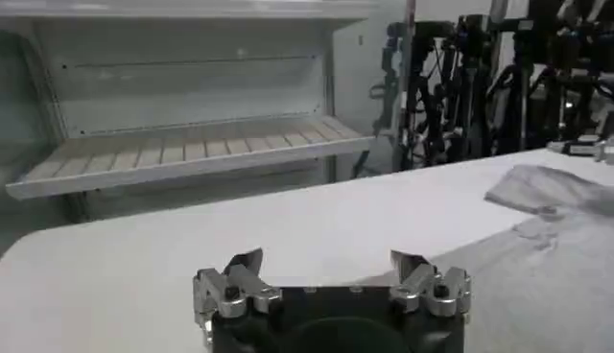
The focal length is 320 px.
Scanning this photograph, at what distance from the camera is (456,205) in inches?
17.65

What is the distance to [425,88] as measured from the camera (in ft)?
3.545

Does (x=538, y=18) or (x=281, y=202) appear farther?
(x=538, y=18)

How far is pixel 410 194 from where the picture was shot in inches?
18.96

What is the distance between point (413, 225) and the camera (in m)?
0.401

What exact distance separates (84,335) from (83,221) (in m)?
0.966

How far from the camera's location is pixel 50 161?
824mm

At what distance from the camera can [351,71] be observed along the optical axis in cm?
122.9

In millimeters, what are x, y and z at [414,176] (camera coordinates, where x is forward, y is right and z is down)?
(542, 183, -6)

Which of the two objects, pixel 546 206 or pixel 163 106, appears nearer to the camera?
pixel 546 206

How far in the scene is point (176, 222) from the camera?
42.1 cm

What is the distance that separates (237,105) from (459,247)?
96.1cm

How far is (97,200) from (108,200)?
0.111ft

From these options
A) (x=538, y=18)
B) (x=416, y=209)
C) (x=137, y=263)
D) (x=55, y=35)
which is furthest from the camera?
(x=538, y=18)

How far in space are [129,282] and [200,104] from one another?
88.9 centimetres

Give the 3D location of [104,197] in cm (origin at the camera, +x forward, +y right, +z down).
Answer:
(106.6, -69.1, 5.6)

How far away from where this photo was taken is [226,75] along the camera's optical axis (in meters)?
1.098

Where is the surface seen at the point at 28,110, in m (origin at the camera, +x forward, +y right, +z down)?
(0.879, -0.782, -0.195)

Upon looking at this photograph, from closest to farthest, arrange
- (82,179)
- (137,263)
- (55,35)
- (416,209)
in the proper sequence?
1. (137,263)
2. (416,209)
3. (82,179)
4. (55,35)

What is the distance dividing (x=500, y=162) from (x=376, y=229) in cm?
35.6

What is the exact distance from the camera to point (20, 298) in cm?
30.0

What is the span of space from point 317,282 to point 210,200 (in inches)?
38.05
